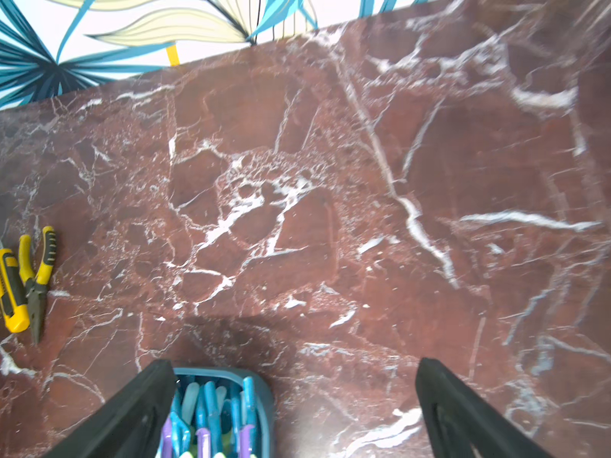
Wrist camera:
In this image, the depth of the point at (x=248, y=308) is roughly thirteen inches.
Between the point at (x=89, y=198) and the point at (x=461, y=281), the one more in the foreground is the point at (x=461, y=281).
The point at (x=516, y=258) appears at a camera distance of eleven inches.
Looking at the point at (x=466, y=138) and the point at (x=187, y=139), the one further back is the point at (x=187, y=139).
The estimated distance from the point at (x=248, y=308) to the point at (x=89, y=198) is thirteen inches.
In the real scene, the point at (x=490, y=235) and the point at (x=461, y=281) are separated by two inches, point to point.
